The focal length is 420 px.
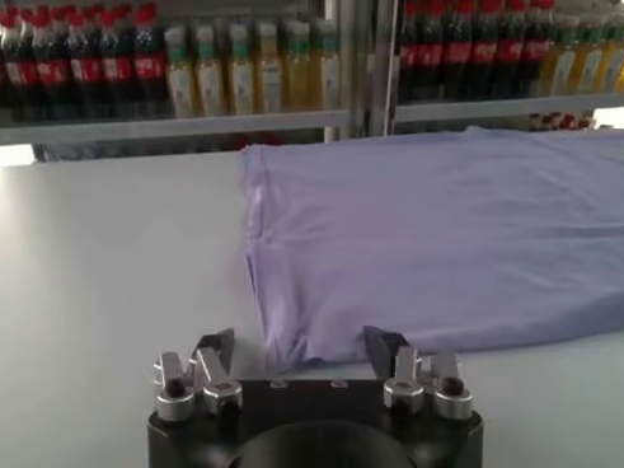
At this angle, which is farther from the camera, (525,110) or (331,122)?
(525,110)

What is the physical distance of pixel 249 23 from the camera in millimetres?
1035

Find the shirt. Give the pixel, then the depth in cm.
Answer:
(453, 240), 33.8 cm

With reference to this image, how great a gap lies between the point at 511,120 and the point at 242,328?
1.454m

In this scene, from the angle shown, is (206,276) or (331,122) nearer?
(206,276)

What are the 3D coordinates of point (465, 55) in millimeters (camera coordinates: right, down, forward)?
(382, -446, 1088)

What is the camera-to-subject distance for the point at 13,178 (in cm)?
44.2

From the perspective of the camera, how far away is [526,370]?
0.223 metres

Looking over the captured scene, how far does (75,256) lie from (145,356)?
0.135 metres

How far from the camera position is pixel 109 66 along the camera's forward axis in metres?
0.918

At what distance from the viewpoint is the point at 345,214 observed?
37.9 centimetres

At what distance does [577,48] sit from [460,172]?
94.7cm

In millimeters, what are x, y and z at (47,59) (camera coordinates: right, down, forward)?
(-586, -388, 881)

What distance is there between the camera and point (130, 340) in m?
0.229

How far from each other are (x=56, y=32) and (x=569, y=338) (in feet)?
3.541

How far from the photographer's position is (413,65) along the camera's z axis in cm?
107.6

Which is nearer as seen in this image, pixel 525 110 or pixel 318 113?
pixel 318 113

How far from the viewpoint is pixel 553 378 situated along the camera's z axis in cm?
22.0
